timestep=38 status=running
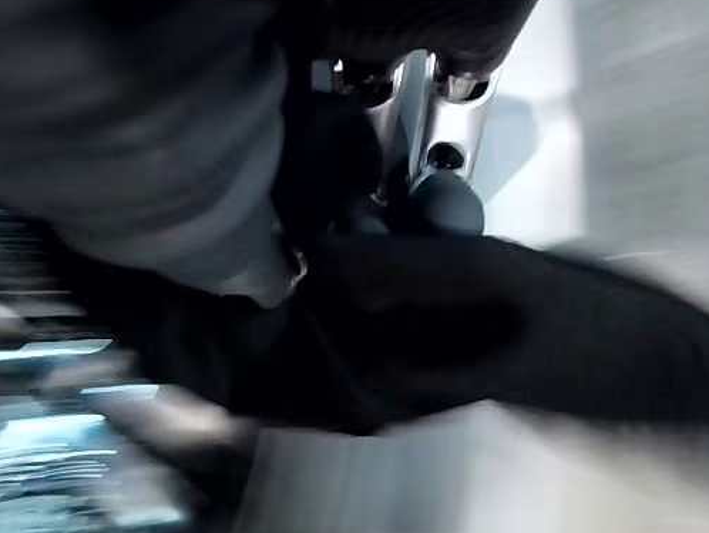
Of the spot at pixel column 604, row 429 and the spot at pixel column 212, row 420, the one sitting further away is the spot at pixel column 212, row 420.
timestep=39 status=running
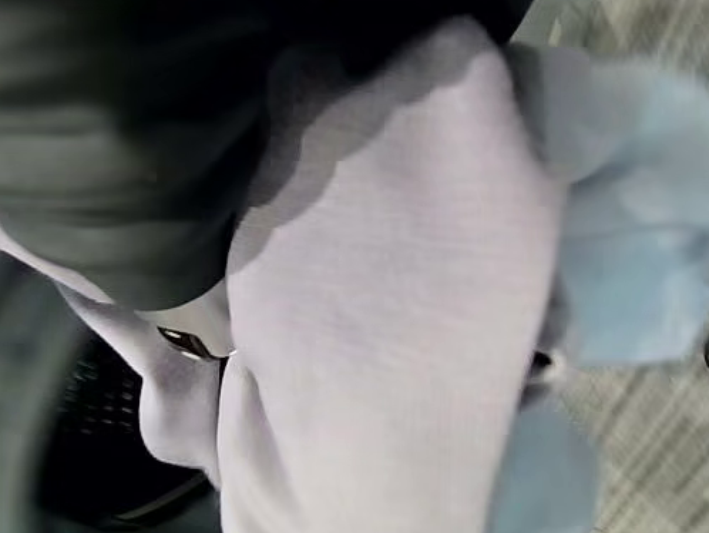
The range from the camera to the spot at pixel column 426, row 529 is 2.8 inches.
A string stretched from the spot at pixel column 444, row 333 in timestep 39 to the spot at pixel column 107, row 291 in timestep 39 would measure 2.1 inches.
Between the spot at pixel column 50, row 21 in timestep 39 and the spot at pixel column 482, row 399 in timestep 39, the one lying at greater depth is the spot at pixel column 482, row 399 in timestep 39.
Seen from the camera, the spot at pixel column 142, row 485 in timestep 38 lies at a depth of 6.2 inches.
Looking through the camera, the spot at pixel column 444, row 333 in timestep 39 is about 2.7 inches away.
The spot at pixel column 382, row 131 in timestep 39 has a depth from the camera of 2.7 inches.
